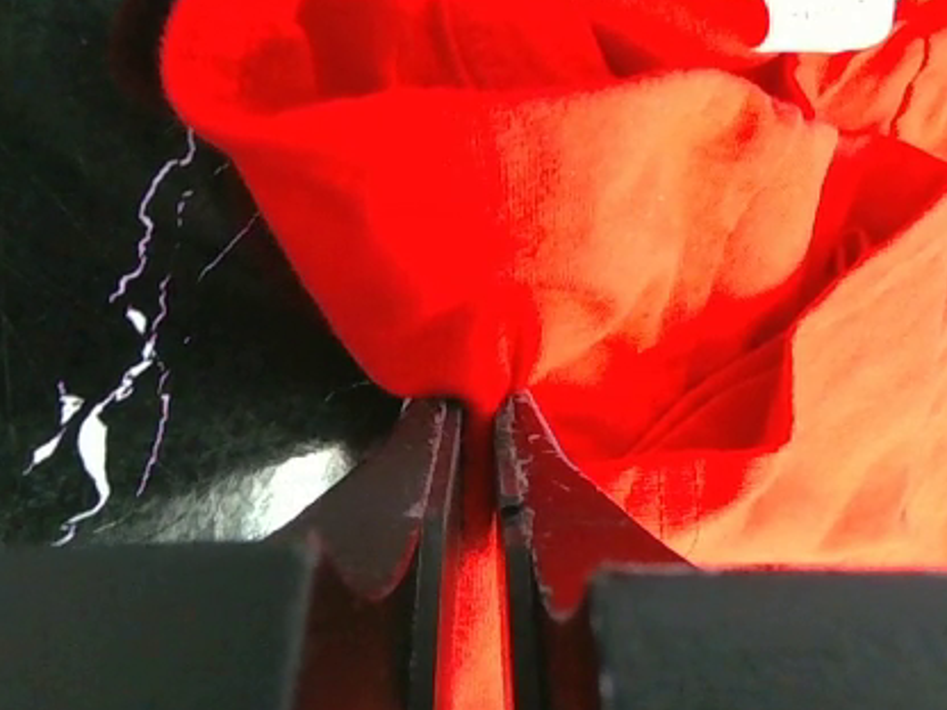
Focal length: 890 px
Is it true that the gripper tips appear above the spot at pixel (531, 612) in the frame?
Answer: Yes.
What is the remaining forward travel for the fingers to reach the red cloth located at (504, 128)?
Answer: Approximately 11 millimetres.
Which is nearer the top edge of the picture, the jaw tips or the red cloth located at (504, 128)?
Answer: The red cloth located at (504, 128).
